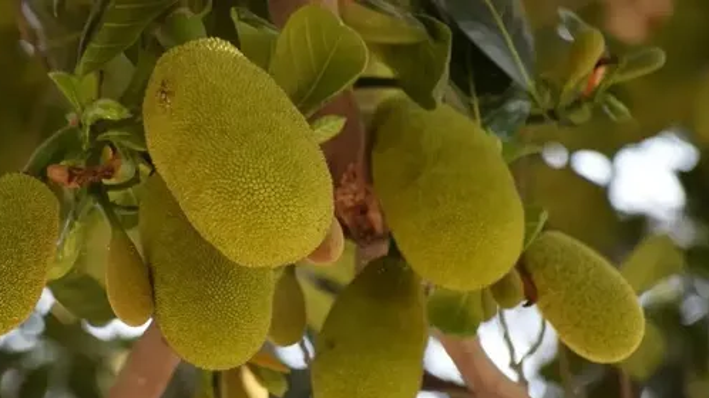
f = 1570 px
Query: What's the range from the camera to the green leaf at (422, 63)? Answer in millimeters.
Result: 1490
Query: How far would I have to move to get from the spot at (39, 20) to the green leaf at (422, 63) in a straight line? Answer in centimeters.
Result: 54.8
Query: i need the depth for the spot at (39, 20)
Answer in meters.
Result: 1.829
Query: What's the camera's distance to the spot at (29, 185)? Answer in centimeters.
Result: 133.8
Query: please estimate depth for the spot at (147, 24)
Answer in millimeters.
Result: 1390
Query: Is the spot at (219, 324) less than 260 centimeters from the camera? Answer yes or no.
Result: Yes.
